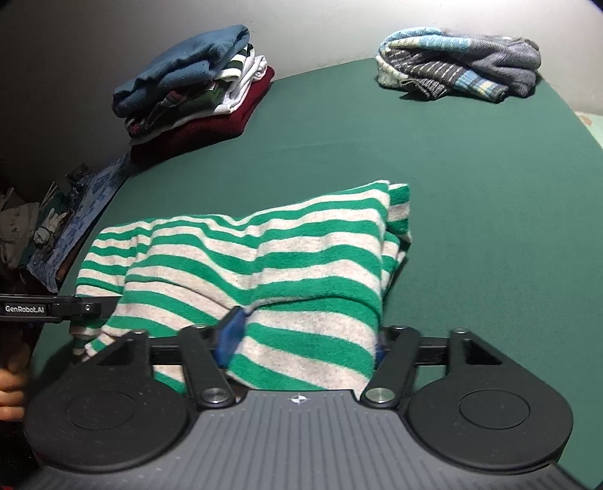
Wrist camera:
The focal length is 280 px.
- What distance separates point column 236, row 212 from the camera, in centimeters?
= 27.8
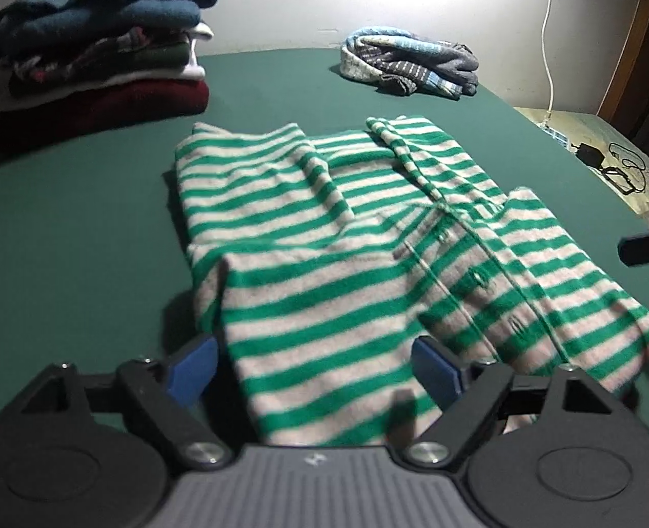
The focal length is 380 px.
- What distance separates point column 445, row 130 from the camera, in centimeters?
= 43.2
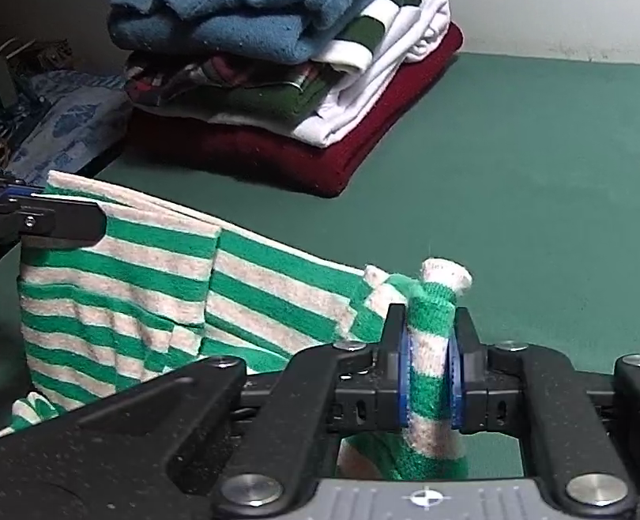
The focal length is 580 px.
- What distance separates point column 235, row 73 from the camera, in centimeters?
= 40.0
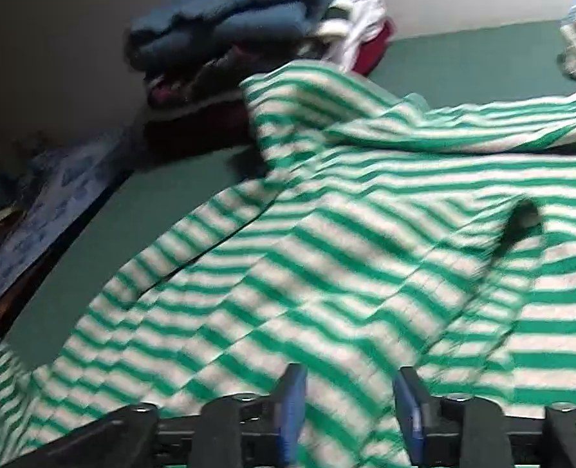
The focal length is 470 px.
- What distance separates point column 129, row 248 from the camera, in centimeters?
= 42.5
